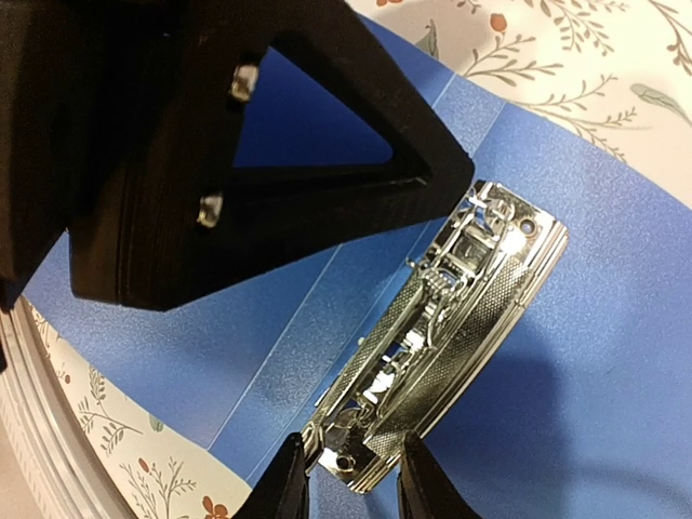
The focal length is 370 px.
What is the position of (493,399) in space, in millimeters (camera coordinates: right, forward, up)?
(40, 90, -39)

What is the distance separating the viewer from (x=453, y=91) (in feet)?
0.353

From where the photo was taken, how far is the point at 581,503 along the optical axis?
2.93 inches

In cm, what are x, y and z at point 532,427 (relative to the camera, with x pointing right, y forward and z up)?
(5.0, 8.5, -4.6)

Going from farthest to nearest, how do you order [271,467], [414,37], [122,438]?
[122,438]
[414,37]
[271,467]

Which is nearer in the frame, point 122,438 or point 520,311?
point 520,311

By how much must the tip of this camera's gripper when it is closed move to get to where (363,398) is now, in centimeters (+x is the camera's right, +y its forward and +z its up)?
(0.3, 0.7, 1.3)

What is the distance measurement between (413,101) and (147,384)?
0.131 m

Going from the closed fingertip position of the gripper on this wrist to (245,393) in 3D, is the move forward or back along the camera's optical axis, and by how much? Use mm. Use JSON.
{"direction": "forward", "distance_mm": 27}

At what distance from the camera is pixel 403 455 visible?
0.282 feet

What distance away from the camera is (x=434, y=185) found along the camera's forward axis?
3.35 inches

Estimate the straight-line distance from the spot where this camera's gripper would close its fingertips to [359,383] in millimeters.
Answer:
19

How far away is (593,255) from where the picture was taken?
8.6 centimetres

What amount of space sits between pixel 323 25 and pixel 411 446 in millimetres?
91

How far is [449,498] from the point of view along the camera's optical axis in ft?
0.195

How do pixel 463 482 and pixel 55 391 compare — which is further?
pixel 55 391

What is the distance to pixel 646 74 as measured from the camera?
8.3cm

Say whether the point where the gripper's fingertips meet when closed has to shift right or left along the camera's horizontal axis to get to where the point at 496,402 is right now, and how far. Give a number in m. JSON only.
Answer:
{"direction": "right", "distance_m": 0.039}

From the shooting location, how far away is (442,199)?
89 mm

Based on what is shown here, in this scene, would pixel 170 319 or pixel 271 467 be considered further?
pixel 170 319

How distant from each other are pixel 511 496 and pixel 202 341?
111 mm

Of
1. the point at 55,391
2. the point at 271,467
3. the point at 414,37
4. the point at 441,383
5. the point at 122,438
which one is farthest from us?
the point at 55,391

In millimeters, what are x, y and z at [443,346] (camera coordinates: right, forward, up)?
(26, 95, -24)

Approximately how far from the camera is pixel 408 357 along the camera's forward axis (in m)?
0.098

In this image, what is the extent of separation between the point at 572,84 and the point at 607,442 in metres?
0.107

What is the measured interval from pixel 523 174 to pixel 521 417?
2.68 inches
